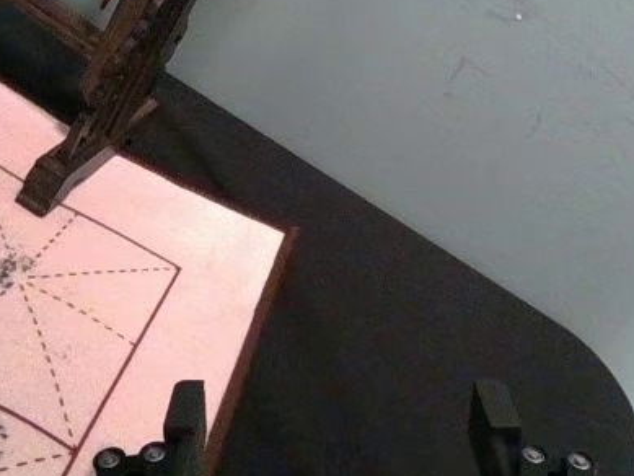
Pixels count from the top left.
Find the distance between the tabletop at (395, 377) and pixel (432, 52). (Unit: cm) The Euclidean distance from the tabletop at (395, 377) to pixel (432, 52) measures 19.4 cm.
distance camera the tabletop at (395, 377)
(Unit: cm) In camera coordinates, the tabletop at (395, 377) has a depth of 32.2 cm.
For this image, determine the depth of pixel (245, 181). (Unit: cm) Looking through the camera, pixel (245, 181) is about 36.4 cm away.
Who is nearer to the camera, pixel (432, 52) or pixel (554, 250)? Of pixel (432, 52) and pixel (554, 250), nearest the camera position is pixel (432, 52).
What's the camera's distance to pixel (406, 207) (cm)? From where the picture was taken, pixel (406, 207) is about 44.2 cm away.
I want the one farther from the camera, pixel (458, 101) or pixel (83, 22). When pixel (458, 101) and pixel (83, 22) are compared by camera distance, the farther is pixel (458, 101).
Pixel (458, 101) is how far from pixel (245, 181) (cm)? The direct distance between pixel (245, 181) and pixel (458, 101) works out to 14.5 cm.
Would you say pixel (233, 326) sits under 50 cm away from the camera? yep
